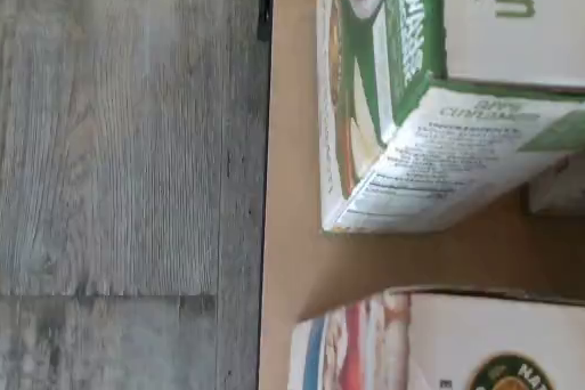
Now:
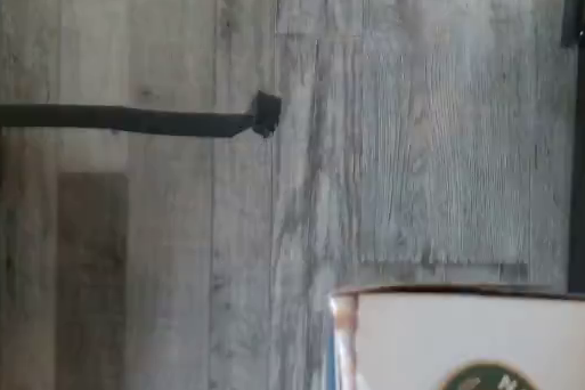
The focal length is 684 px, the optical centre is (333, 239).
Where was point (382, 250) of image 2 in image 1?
[22, 279]
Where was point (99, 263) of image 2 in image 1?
out of view
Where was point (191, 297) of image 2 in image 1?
out of view
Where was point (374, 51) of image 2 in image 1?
[29, 36]
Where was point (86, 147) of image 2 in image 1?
out of view
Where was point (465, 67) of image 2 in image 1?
[143, 58]
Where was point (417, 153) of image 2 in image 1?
[78, 157]
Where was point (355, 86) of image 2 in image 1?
[1, 75]
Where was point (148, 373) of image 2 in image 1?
out of view
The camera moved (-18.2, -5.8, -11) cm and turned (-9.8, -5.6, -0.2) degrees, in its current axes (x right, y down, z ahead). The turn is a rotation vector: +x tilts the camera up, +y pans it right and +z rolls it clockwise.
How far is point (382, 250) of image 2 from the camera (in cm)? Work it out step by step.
Match in image 1: (22, 279)
Lens distortion: small
Corrected for the turn = (22, 279) rotated by (9.8, 5.6, 0.2) degrees = (98, 161)
Parallax in x = 98 − 382 = -284 px
Pixels from centre = 98 − 333 = -235 px
Depth = (focal length × move right − pixels from centre × move ahead) / parallax = (684 × (-18.2) − (-235) × (-11)) / (-284) = (-12448.8 − 2585) / (-284) = -15033.8 / (-284) = 52.9 cm
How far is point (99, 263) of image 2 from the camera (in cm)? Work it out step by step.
Match in image 1: out of view, so can't triangulate
Depth ≈ 54.2 cm
